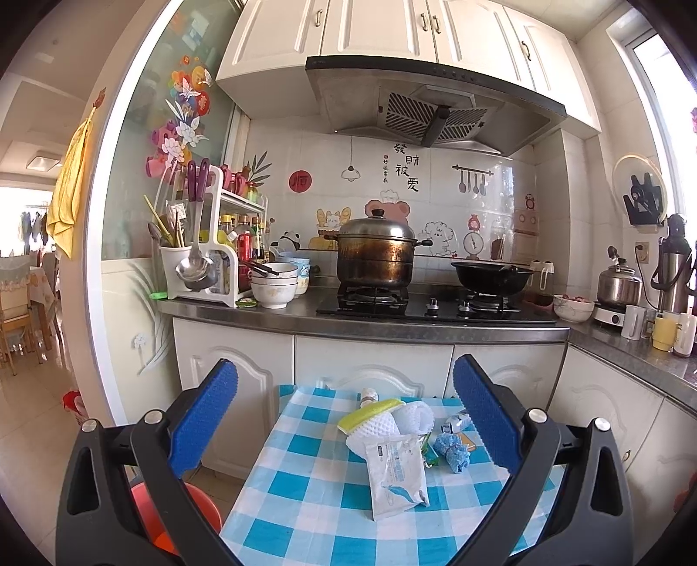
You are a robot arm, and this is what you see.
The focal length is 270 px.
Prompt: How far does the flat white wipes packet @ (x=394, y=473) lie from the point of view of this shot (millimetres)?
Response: 336 mm

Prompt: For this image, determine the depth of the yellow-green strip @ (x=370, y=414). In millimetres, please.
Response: 468 mm

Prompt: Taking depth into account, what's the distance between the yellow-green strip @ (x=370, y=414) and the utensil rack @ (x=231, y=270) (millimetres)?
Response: 487 mm

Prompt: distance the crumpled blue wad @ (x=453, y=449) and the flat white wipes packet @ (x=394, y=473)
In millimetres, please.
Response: 134 mm

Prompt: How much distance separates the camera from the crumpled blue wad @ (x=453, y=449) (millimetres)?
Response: 392 mm

